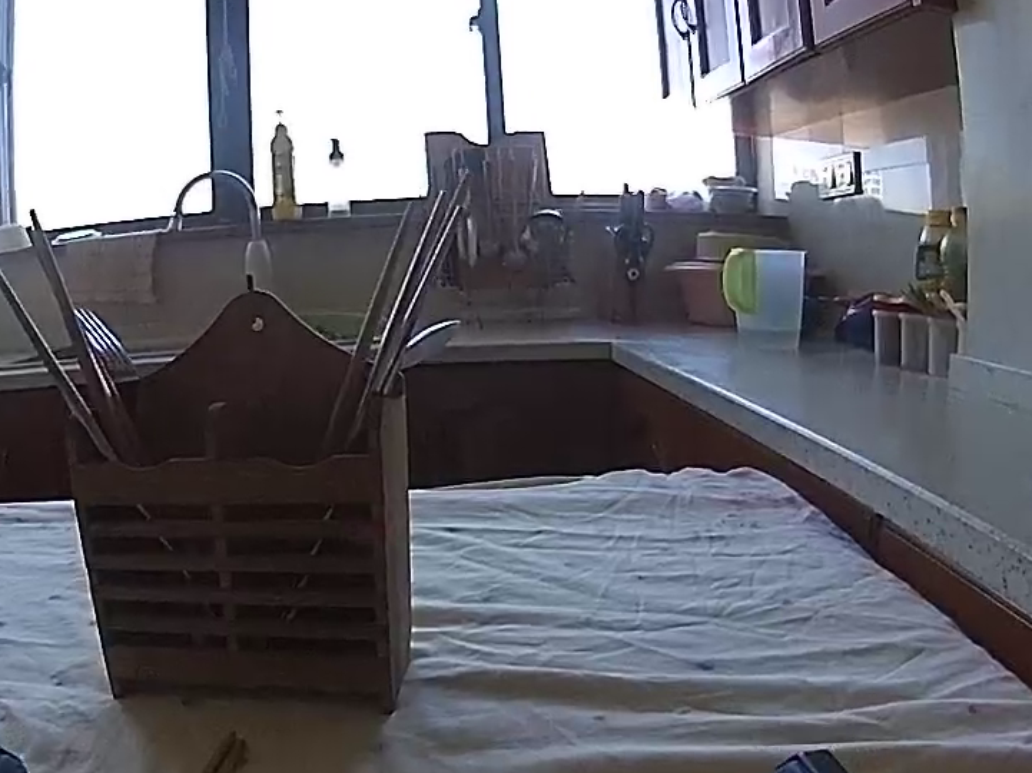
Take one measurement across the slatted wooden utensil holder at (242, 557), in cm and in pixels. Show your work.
Actual span ~ 18.9 cm
Edges: (233, 300), (245, 691)
Span in pixels = sqrt((245 - 233)**2 + (691 - 300)**2) = 391 px
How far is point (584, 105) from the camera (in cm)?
203.3
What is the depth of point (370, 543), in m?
0.37
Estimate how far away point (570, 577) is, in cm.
53.4
